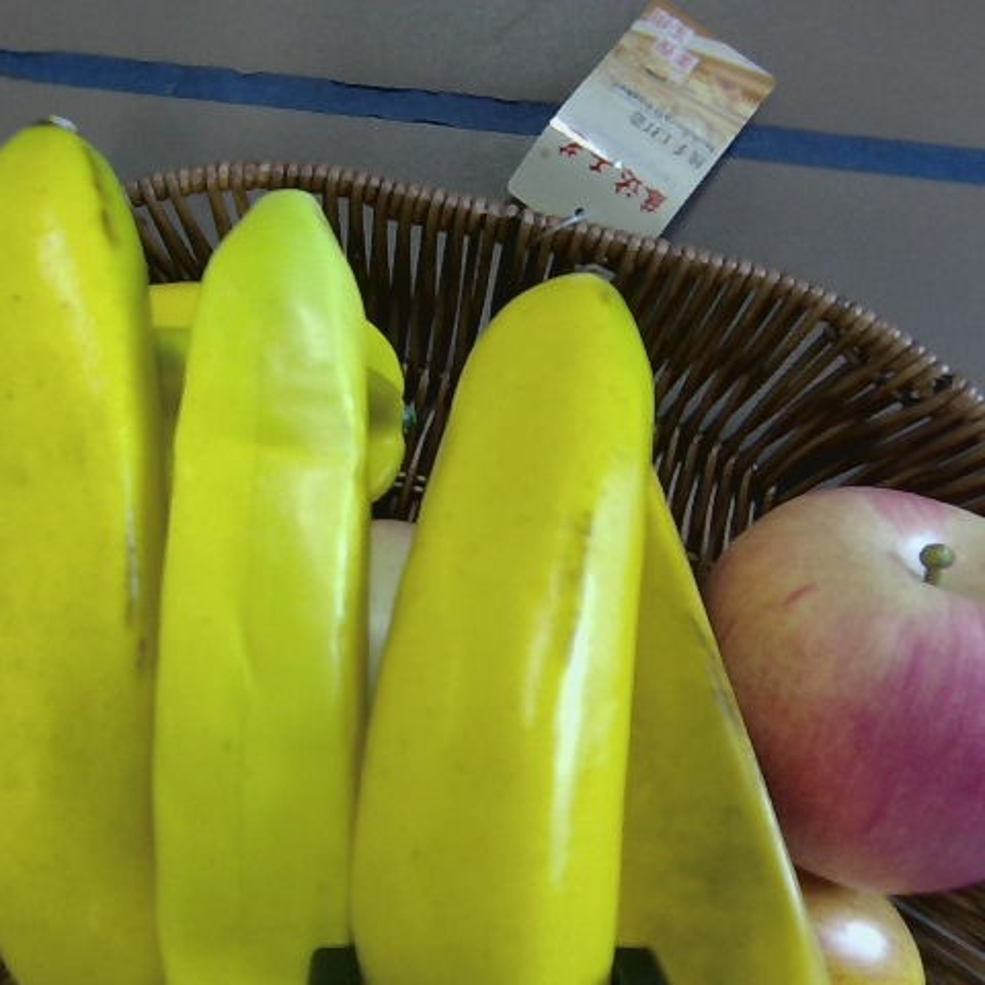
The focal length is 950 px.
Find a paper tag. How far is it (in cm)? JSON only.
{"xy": [624, 152], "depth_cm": 25.8}
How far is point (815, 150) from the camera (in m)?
0.265
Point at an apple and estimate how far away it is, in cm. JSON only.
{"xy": [889, 672], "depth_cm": 17.0}
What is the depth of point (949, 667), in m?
0.168
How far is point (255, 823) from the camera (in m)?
0.138
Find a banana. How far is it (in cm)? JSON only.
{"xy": [487, 846], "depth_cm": 12.3}
